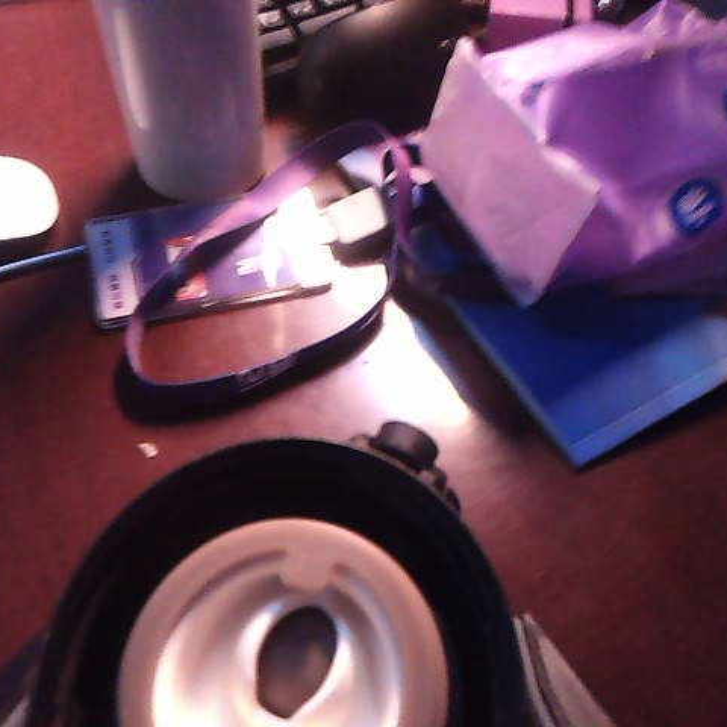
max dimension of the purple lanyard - 0.156m.
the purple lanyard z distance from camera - 0.276m.
